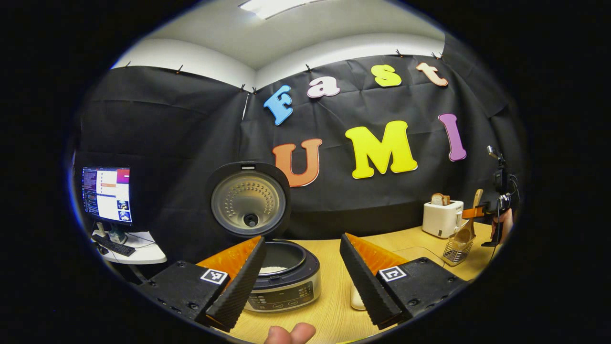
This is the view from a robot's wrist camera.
Tell me: the spot at pixel (x=242, y=117) or the spot at pixel (x=385, y=265), which is nearer the camera?
=> That's the spot at pixel (x=385, y=265).
Tell me: the spot at pixel (x=188, y=140) or the spot at pixel (x=301, y=64), which is nearer the camera?
=> That's the spot at pixel (x=188, y=140).
what is distance of the spot at pixel (x=397, y=197) to the camera
=> Roughly 23.2in from the viewpoint.
